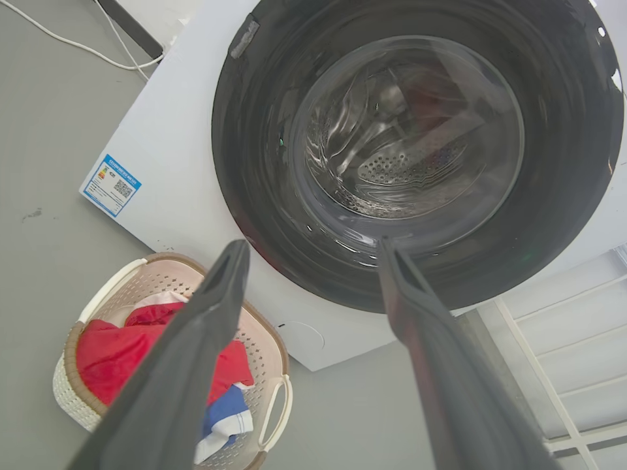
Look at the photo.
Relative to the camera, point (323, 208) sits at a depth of 52.0 cm.
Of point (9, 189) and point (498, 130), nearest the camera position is point (498, 130).
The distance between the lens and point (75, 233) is 56.0 cm.
